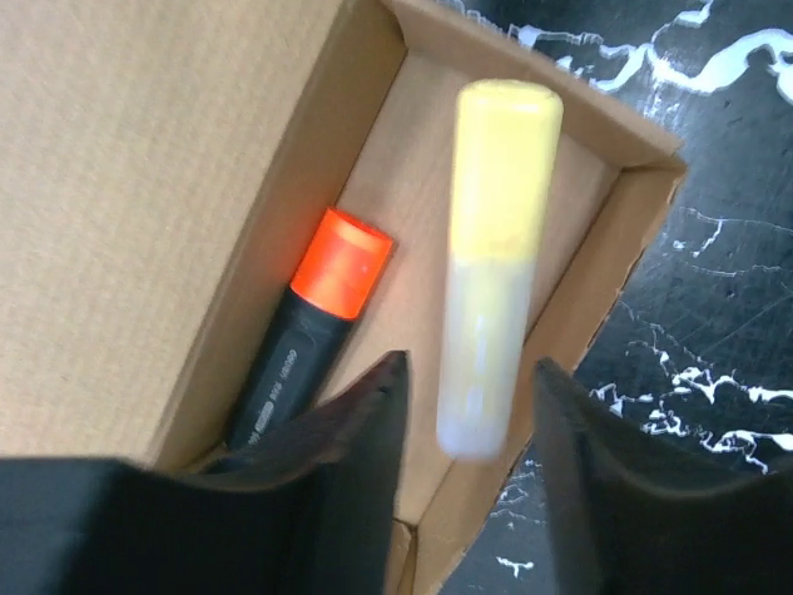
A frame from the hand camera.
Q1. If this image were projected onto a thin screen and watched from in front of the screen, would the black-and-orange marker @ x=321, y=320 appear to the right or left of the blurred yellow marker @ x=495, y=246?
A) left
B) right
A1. A

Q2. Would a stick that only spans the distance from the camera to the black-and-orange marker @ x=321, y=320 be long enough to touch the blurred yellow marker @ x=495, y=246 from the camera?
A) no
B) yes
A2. B

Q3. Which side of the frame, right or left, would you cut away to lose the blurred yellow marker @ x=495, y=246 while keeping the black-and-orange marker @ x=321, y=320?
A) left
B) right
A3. B

